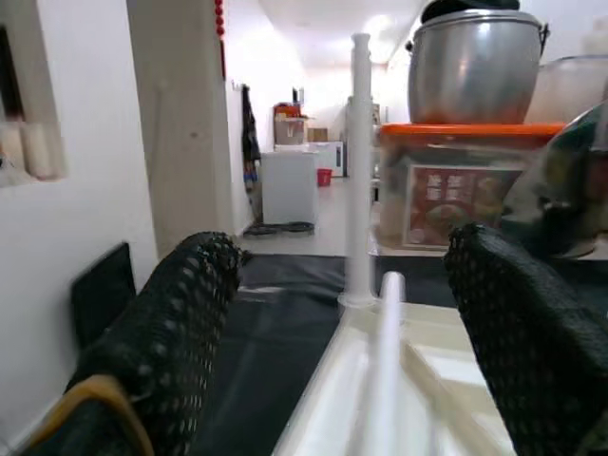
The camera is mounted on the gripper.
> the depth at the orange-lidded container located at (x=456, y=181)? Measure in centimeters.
75.8
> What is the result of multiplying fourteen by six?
Fourteen multiplied by six equals eighty-four.
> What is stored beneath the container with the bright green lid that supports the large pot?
The lid is orange, not green.
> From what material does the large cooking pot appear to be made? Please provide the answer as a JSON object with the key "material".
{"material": "metal"}
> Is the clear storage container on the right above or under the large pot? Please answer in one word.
Under
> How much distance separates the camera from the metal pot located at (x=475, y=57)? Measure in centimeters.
73.7
